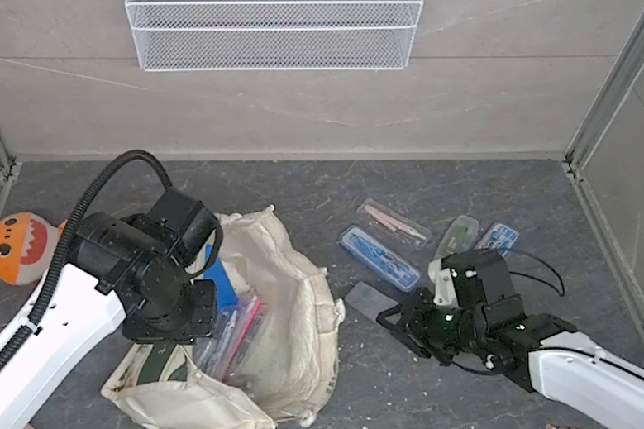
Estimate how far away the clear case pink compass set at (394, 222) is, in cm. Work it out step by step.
Opposite edges: (359, 204), (429, 239)
Physical size ≈ 14.3 cm
Size in the image = sqrt((429 - 359)^2 + (239 - 204)^2) = 78 px
Focal length ≈ 600 px
Depth = focal length * physical size / size in the image = 600 * 14.3 / 78 = 110.0 cm
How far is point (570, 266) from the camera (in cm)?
107.4
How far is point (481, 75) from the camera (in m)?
1.11
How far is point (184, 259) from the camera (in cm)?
59.3
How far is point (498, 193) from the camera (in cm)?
117.7
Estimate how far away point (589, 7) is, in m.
1.02
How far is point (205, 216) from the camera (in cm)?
60.4
